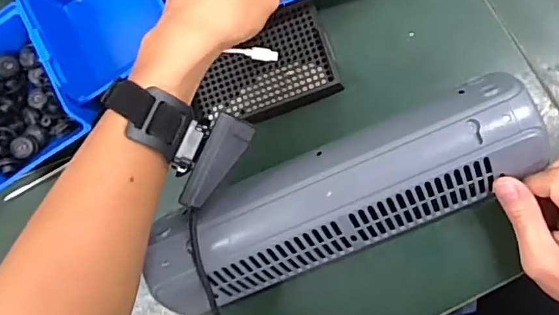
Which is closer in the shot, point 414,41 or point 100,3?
point 414,41

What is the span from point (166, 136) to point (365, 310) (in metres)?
0.232

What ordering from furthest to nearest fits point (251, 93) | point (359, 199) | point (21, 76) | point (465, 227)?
1. point (21, 76)
2. point (251, 93)
3. point (465, 227)
4. point (359, 199)

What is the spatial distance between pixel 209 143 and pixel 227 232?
73mm

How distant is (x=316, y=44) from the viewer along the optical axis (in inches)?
17.63

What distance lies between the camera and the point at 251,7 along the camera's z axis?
1.219 ft

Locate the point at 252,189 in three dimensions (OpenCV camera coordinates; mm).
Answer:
(-20, 25, 400)

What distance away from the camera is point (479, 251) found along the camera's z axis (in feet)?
1.336

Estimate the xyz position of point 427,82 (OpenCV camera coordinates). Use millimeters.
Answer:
(130, -66, 438)

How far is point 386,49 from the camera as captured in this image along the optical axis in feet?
1.470

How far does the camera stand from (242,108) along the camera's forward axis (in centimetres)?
46.2

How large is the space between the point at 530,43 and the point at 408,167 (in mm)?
169

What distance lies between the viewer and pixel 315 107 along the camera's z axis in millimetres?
460

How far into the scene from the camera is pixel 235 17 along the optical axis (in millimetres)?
361

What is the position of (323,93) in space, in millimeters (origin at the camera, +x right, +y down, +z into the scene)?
(39, -56, 445)

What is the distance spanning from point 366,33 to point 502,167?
17.5 centimetres

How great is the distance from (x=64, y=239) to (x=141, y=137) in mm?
72

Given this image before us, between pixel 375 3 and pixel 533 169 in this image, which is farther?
pixel 375 3

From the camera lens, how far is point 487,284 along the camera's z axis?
404 millimetres

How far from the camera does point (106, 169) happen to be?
324 mm

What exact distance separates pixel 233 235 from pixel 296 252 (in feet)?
0.160

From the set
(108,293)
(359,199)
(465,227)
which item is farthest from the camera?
(465,227)

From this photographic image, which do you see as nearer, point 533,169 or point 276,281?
point 533,169
